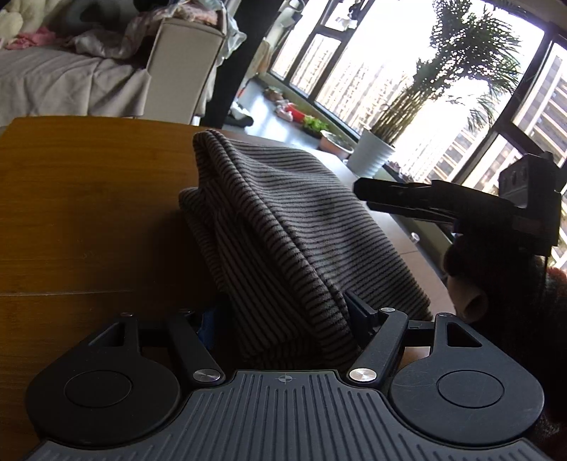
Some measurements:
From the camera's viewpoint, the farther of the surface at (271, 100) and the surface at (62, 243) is the surface at (271, 100).
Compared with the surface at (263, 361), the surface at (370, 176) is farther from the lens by 1904 millimeters.
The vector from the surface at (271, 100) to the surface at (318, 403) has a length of 3352 millimeters.
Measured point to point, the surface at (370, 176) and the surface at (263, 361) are 2100 millimeters apart.
